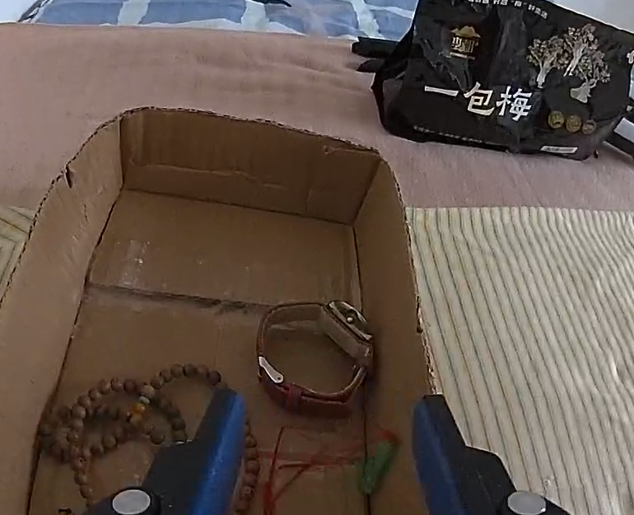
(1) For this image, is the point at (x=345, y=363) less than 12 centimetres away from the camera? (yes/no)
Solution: No
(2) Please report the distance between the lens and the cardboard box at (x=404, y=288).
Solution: 23.8 centimetres
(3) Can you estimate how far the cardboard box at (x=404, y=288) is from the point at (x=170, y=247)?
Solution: 13.5 centimetres
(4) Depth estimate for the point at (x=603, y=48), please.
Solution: 38.4 centimetres
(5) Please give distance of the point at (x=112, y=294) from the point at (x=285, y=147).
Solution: 12.9 centimetres
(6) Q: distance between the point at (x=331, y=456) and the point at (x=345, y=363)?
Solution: 5.0 centimetres
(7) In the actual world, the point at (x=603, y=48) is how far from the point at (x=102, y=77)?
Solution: 45.2 centimetres
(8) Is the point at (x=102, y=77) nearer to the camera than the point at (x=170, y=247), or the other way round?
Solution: The point at (x=170, y=247)
